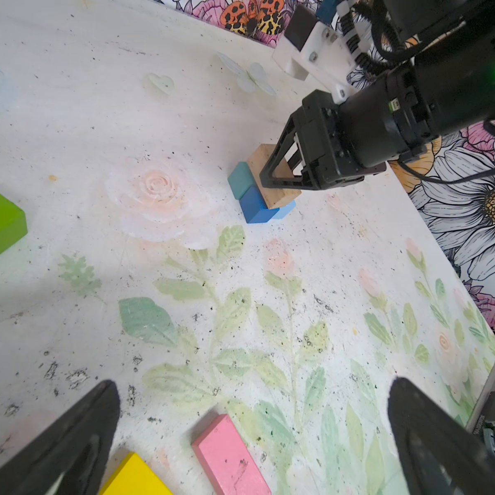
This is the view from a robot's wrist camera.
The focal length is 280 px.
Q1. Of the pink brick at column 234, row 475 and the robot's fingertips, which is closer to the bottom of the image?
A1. the pink brick at column 234, row 475

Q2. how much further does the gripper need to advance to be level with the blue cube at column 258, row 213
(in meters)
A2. around 0.23 meters

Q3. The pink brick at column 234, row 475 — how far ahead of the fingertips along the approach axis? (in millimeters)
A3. around 42 millimeters

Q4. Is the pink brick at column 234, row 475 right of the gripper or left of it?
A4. left

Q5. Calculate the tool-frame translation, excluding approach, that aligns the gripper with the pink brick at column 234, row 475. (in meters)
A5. left by 0.01 meters and down by 0.14 meters

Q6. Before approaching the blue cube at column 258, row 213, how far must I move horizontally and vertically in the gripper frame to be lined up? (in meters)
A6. right by 0.01 meters and down by 0.03 meters

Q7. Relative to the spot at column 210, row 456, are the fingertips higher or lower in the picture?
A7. higher

